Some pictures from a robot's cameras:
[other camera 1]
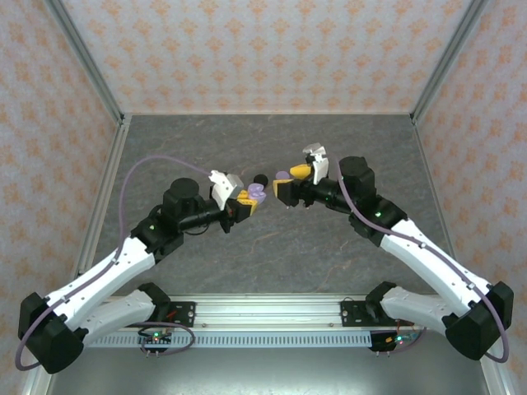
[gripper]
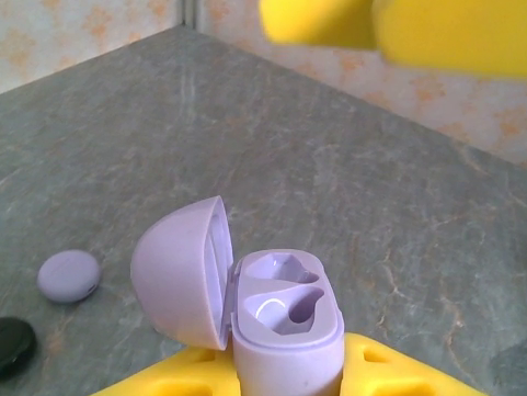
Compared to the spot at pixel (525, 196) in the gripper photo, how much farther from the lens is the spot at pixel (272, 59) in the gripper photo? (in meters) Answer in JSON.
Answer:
{"answer_m": 0.254}
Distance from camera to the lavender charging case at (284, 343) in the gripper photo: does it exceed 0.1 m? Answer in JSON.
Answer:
{"answer": false}
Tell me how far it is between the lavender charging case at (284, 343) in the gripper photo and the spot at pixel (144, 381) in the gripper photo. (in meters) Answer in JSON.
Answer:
{"answer_m": 0.023}
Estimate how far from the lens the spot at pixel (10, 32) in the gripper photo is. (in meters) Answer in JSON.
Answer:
{"answer_m": 0.592}
